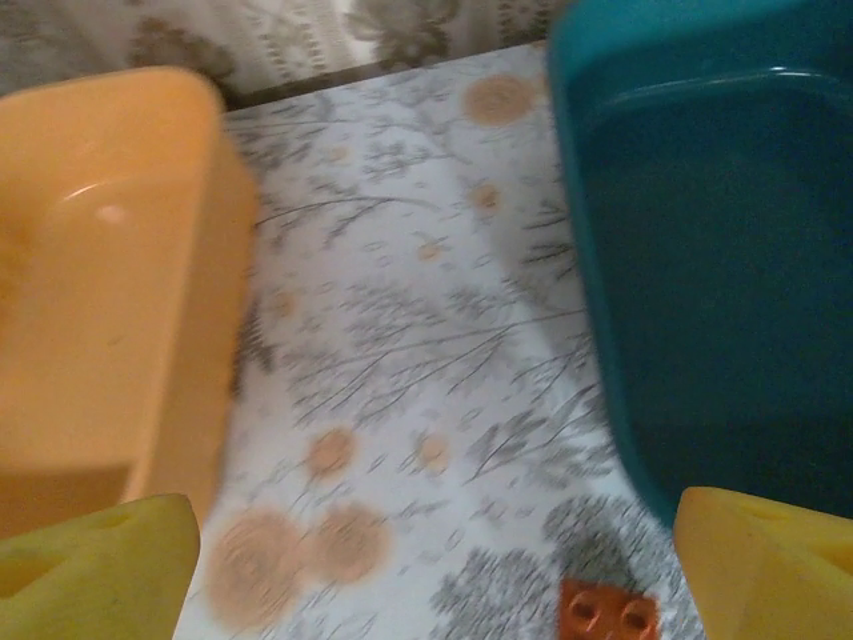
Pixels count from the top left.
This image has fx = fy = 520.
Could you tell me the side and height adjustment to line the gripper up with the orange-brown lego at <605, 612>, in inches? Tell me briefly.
2.3 in to the right and 3.7 in down, roughly.

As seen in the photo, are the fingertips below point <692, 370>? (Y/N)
Y.

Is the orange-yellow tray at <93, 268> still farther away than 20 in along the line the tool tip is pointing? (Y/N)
N

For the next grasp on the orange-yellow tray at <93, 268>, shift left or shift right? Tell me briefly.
Left, that's it.

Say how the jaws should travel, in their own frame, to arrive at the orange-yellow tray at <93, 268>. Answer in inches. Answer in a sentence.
In the end effector's own frame, reaching the orange-yellow tray at <93, 268> takes a move of 7.4 in to the left, 1.0 in down and 8.2 in forward.

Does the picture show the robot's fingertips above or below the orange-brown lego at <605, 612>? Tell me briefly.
The robot's fingertips appear above the orange-brown lego at <605, 612> in the picture.

